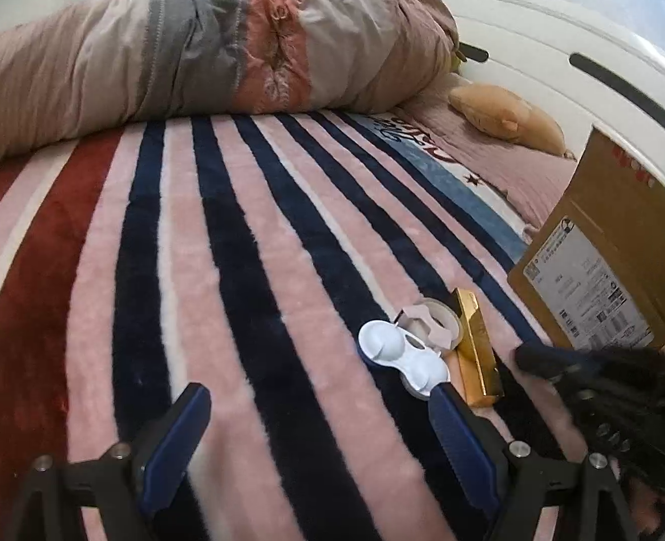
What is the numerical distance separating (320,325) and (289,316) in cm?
1.9

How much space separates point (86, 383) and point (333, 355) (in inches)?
5.56

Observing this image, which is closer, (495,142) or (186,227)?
(186,227)

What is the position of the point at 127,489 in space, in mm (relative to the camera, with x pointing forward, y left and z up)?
(47, 48, -50)

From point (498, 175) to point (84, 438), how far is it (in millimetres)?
570

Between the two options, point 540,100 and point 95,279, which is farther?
point 540,100

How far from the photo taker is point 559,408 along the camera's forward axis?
173 mm

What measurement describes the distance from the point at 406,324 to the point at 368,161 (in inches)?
10.99

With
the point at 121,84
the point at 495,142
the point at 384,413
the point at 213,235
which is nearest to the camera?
the point at 384,413

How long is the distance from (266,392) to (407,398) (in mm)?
79

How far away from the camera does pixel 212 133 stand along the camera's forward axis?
0.385 metres

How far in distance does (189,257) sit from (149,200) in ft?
0.308

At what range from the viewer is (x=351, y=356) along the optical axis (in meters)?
0.174

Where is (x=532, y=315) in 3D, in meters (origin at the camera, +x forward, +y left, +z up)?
(0.251, -0.193, -0.038)

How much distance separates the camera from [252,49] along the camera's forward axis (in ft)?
1.231

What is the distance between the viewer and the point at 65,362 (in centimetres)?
11.9

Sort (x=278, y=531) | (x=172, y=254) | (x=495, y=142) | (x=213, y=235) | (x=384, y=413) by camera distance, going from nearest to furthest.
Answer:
(x=278, y=531) < (x=384, y=413) < (x=172, y=254) < (x=213, y=235) < (x=495, y=142)

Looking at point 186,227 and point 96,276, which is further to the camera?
point 186,227

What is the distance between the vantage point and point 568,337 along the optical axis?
0.703 feet

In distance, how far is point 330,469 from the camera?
0.123 metres

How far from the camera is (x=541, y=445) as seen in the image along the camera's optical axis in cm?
14.9

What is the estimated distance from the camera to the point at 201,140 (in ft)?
1.177

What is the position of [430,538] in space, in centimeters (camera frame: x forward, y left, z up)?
(10.3, -5.0, -12.8)
